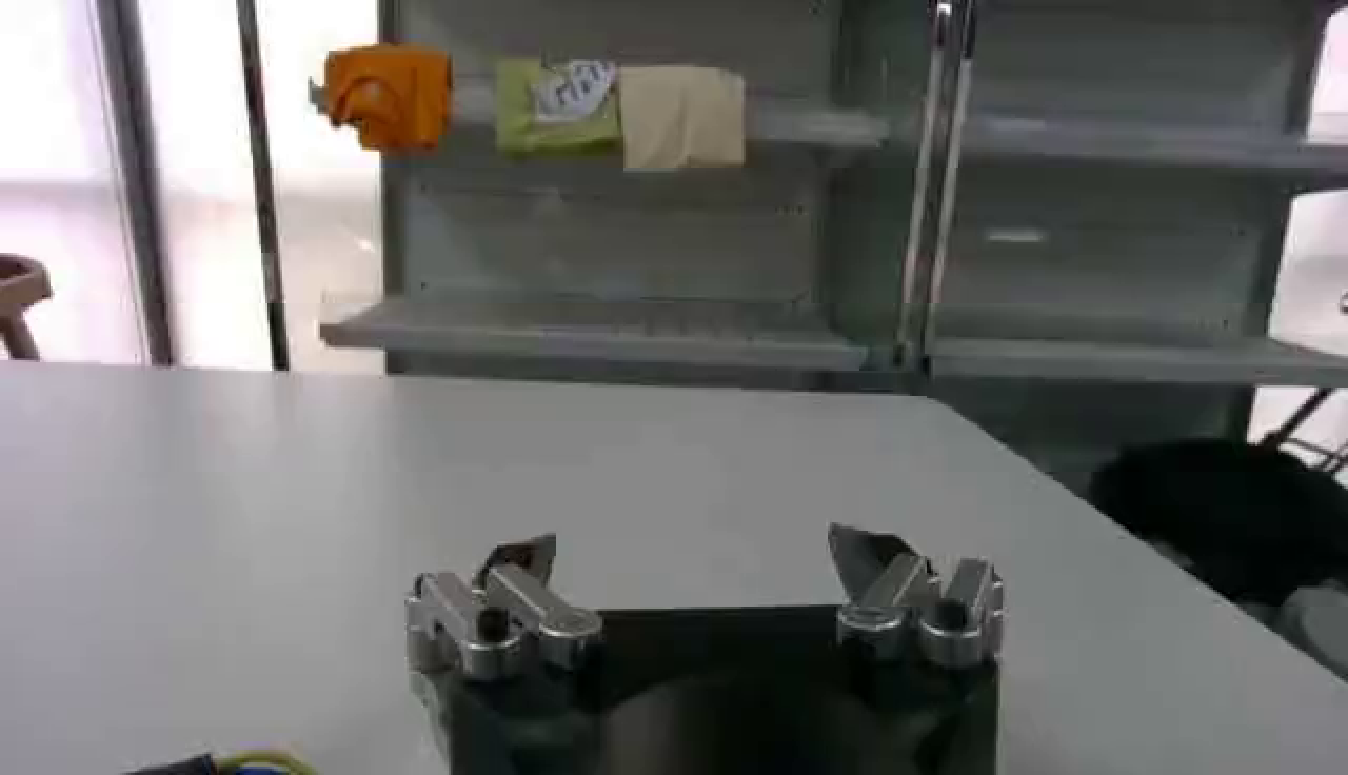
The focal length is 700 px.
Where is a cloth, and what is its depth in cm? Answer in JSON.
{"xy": [681, 104], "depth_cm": 106.4}
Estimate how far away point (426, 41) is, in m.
1.39
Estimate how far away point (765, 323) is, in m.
1.33
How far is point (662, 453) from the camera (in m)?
0.47
